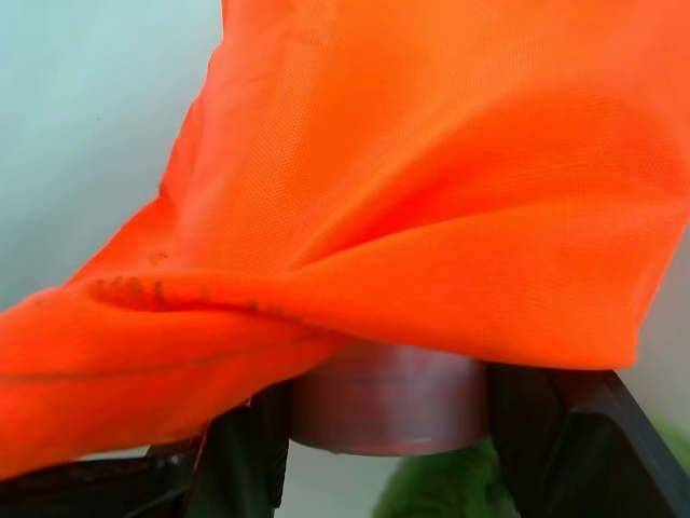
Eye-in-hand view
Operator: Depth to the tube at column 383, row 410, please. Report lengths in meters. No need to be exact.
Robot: 0.07
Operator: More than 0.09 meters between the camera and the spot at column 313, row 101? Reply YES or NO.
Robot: NO.
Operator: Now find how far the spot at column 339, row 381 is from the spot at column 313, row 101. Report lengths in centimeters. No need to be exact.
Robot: 5
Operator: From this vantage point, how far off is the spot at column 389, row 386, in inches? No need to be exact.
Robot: 3
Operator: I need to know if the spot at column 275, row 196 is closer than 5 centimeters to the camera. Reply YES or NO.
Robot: NO.
